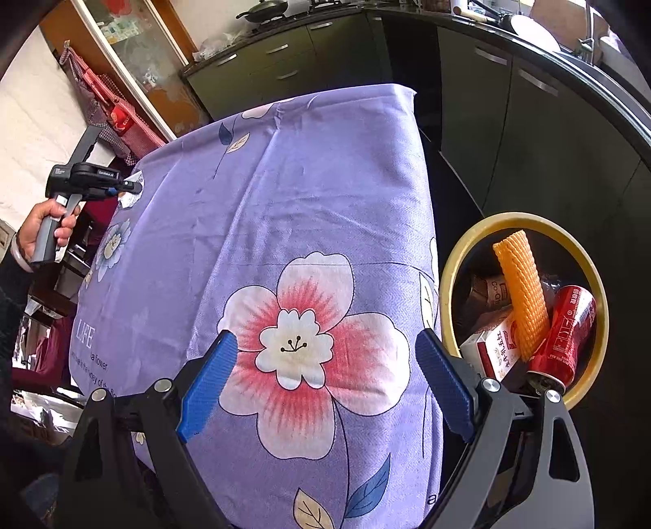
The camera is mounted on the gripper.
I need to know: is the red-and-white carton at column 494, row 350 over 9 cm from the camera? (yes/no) Yes.
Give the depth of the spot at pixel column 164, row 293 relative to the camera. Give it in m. Approx. 0.257 m.
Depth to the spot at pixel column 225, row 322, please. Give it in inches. Approx. 8.4 in.
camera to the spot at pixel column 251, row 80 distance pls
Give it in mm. Approx. 1300 mm.
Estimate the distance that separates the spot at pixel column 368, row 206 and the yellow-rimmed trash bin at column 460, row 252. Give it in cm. Approx. 10.5 cm.
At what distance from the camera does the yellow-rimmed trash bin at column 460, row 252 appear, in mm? Approx. 226 mm.
